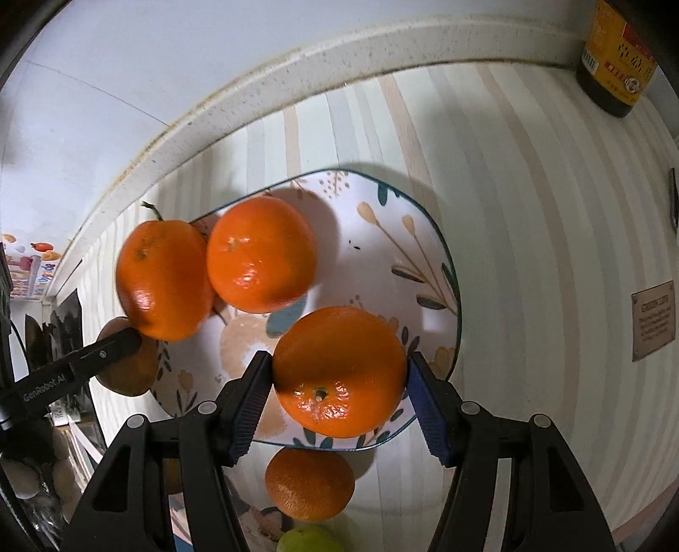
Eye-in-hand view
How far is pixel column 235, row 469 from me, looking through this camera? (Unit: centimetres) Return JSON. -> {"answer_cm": 18.6}
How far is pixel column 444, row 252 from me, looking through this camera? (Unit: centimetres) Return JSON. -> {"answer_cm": 11.4}
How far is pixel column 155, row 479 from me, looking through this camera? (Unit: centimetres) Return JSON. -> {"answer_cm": 4.7}
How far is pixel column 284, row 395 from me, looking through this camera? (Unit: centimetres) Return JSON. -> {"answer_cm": 10.4}
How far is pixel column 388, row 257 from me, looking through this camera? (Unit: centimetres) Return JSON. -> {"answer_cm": 14.1}
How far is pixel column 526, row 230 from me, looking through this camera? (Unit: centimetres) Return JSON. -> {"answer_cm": 12.4}
